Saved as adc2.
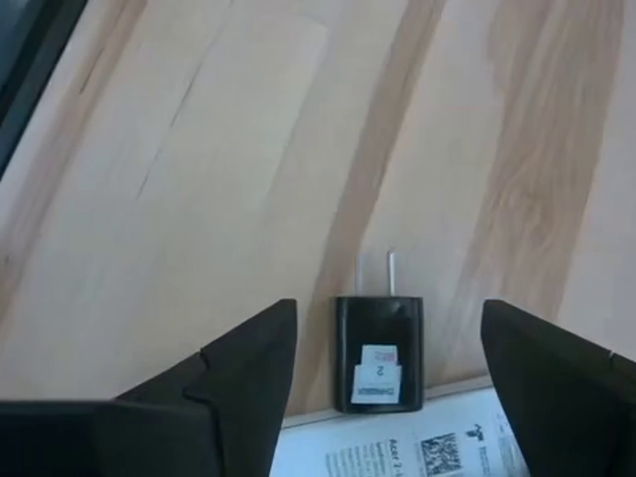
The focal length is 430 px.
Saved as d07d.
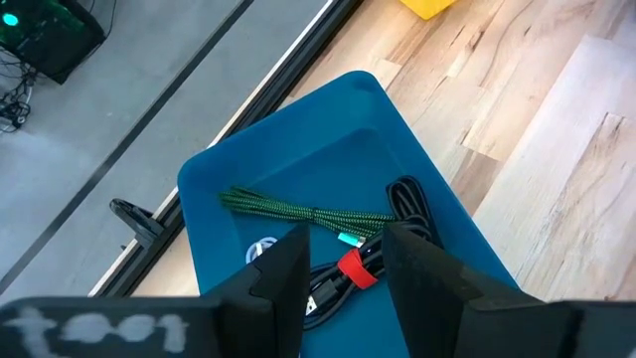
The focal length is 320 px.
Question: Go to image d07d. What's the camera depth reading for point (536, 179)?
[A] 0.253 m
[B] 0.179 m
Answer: [A]

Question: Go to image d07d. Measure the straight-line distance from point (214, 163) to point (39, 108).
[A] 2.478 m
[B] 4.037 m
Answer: [A]

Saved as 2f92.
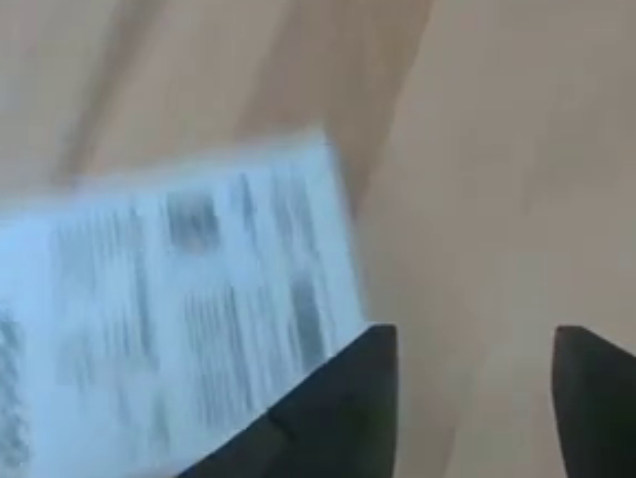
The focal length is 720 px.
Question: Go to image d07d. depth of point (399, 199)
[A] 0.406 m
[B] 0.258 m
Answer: [B]

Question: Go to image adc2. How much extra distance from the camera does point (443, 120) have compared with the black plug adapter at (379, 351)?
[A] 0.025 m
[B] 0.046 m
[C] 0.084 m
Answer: [B]

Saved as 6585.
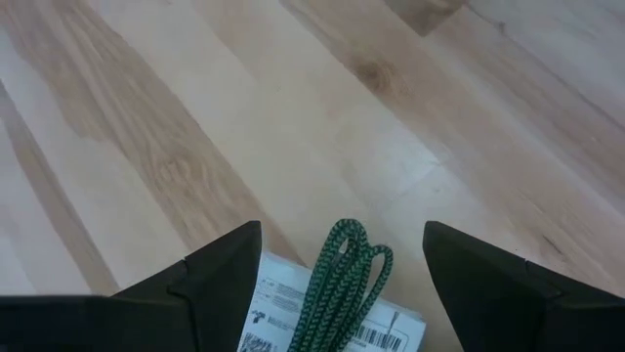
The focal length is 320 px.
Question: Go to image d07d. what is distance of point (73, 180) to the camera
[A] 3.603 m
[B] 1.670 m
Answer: [B]

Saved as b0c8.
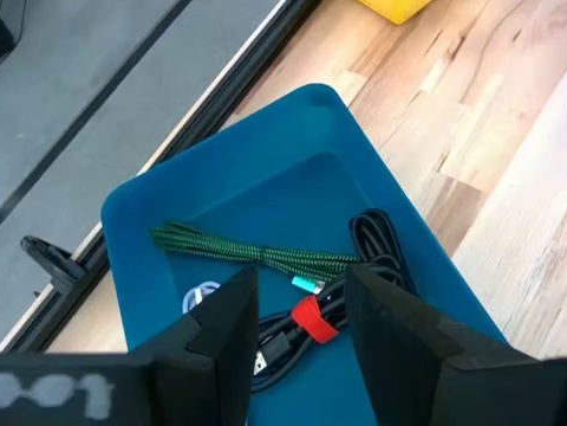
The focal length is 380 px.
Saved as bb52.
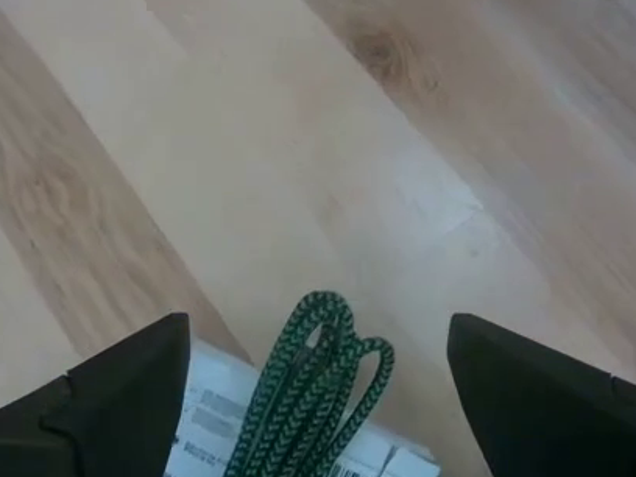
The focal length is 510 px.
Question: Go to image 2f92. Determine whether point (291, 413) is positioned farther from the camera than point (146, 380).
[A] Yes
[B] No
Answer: [B]

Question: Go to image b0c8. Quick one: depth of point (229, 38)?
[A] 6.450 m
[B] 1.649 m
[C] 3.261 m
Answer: [B]

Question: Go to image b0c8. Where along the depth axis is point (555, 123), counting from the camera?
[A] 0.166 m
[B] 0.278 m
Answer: [B]

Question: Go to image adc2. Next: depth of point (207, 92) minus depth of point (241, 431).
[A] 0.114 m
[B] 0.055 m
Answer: [A]

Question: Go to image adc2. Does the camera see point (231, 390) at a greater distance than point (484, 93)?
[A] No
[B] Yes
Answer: [A]

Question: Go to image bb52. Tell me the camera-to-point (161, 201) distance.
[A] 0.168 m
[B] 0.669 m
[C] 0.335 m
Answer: [A]

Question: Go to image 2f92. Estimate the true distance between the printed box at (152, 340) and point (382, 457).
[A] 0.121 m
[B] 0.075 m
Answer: [A]

